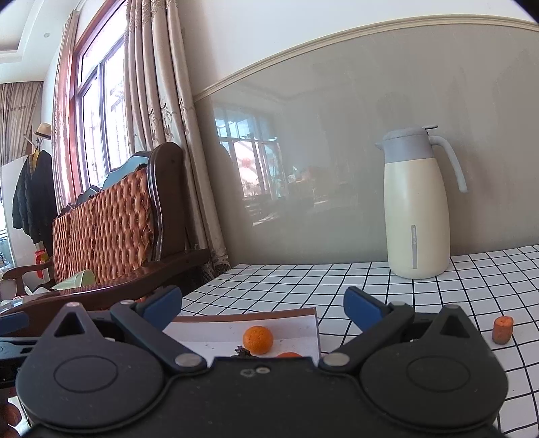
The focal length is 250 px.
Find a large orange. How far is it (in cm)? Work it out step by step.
Position in the image: (257, 338)
Endpoints: (242, 339), (273, 339)
Size in pixels = 273 - 242 = 31 px
Actual size ~ 3.8 cm
Depth = focal length * actual size / size in pixels = 250 * 3.8 / 31 = 30.6 cm
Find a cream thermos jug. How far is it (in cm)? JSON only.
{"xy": [414, 190], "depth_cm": 37.0}
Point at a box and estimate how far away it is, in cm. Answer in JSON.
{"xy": [210, 336], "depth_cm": 33.8}
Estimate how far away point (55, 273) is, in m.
1.358
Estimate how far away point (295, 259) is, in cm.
67.0
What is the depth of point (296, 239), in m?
0.660
